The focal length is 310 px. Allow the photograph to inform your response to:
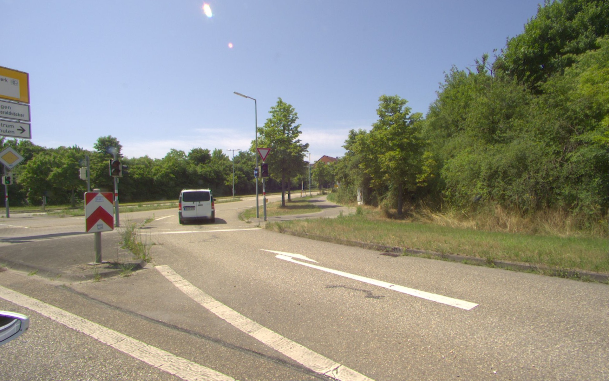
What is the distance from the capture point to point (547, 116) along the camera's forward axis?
12.8 metres

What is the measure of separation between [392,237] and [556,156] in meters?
8.02

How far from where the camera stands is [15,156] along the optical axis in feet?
36.7

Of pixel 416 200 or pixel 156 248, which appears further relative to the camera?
pixel 416 200

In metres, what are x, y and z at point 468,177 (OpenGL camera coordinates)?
(7.92, 0.87, -15.10)

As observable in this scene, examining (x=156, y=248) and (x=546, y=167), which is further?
(x=546, y=167)

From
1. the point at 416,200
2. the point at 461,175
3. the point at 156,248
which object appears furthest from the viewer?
the point at 416,200

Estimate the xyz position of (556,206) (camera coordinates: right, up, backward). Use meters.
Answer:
(9.33, -0.36, -11.54)

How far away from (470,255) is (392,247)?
193cm

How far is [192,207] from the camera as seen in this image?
53.1 feet

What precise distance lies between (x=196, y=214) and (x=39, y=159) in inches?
1725

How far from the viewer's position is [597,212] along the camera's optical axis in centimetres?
1031

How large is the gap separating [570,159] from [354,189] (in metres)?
17.2

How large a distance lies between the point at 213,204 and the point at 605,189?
1624 cm

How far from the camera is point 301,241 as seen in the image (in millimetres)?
10334

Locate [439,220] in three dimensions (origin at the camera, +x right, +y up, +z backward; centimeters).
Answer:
(631, -108, -1459)

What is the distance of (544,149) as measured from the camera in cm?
1235

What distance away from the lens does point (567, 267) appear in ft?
18.4

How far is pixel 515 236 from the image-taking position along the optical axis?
10.5m

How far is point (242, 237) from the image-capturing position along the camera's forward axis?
1128 centimetres

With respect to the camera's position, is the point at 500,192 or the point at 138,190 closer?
the point at 500,192

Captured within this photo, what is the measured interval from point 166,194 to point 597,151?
62858mm

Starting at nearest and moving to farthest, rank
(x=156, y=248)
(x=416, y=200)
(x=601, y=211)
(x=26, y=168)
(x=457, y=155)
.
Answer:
(x=156, y=248)
(x=601, y=211)
(x=457, y=155)
(x=416, y=200)
(x=26, y=168)
